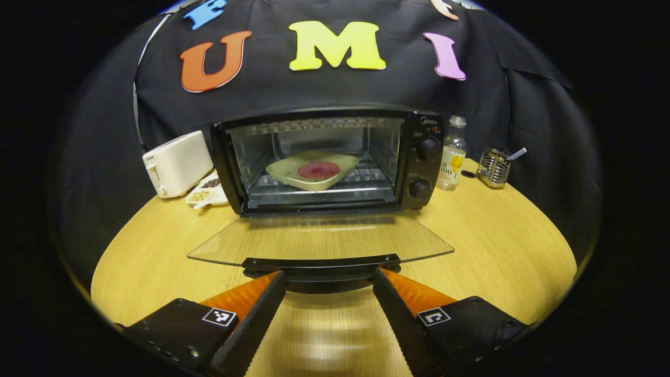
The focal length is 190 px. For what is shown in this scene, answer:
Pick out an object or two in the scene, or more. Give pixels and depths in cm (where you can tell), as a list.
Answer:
- tray (287, 173): 33.4 cm
- door handle (321, 264): 14.9 cm
- electric oven (325, 156): 39.5 cm
- wooden table (497, 243)

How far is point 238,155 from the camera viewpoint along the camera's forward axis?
0.871ft

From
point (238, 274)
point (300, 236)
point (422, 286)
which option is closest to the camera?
point (422, 286)

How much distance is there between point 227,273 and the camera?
20.8 centimetres

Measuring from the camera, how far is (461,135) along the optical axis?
0.322m

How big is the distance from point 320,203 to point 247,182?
0.134m

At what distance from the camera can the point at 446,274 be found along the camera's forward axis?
7.54 inches

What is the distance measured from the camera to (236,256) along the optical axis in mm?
239

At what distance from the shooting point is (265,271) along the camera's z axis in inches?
5.66

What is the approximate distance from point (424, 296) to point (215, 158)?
310 mm

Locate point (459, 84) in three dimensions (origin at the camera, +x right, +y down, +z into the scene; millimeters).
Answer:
(515, -490, 522)

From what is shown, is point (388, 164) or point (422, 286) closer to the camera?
point (422, 286)

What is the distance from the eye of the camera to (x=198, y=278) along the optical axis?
7.47 inches

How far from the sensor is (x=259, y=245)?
26.1 cm

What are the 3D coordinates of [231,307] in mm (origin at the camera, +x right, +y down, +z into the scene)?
(-60, 78, 74)

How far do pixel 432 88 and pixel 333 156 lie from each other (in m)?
0.539

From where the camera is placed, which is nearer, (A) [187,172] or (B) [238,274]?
(B) [238,274]

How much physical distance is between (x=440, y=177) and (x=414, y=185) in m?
0.162
